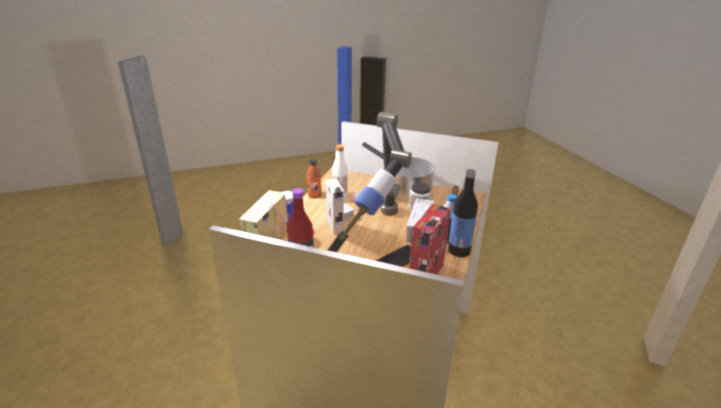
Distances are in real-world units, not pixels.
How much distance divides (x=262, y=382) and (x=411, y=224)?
74.6 centimetres

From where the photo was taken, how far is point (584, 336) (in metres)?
2.331

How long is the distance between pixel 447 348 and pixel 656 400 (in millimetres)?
1401

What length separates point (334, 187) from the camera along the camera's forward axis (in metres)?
1.592

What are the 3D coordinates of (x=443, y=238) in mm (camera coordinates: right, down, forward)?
(253, 105, 1401)

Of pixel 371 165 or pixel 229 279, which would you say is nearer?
pixel 229 279

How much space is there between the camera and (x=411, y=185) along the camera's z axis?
177.2 cm

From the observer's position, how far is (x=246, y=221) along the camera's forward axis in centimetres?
141.5

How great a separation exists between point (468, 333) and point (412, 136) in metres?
1.044

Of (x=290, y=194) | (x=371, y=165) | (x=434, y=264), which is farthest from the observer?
(x=371, y=165)

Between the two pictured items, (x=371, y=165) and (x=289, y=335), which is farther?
(x=371, y=165)

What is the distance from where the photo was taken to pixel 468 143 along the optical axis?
2.023 meters

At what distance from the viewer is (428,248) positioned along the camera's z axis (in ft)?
4.269

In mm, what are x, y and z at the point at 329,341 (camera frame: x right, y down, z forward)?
(-92, 408, 1366)

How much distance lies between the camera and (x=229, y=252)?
4.372 ft

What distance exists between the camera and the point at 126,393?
2002 mm

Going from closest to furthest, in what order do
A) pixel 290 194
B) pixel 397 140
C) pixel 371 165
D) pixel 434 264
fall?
pixel 434 264, pixel 397 140, pixel 290 194, pixel 371 165

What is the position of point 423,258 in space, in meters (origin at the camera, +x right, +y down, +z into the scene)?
(0.182, 0.158, 1.324)

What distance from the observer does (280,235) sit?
5.201 ft

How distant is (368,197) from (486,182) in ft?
2.877

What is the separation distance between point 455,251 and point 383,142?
1.449 feet

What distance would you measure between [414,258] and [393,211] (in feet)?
1.409
